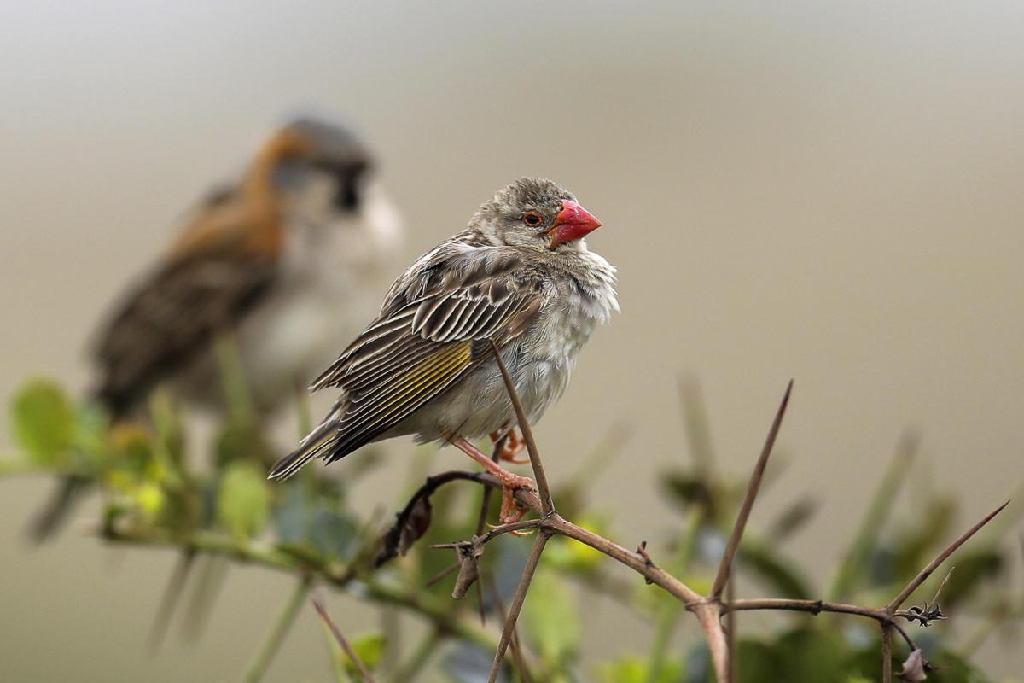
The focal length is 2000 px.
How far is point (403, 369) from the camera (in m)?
0.246
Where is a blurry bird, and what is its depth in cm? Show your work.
Position in the image: (255, 281)
Opposite edges: (34, 529), (372, 167)
Span in pixels = sqrt((372 - 34)^2 + (529 - 167)^2) = 495 px
Physical span ≈ 13.5 cm
Distance from the camera = focal length * physical span / span in pixels = 2000 * 13.5 / 495 = 54.5 cm
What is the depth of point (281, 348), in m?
0.548
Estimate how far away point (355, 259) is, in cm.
54.7
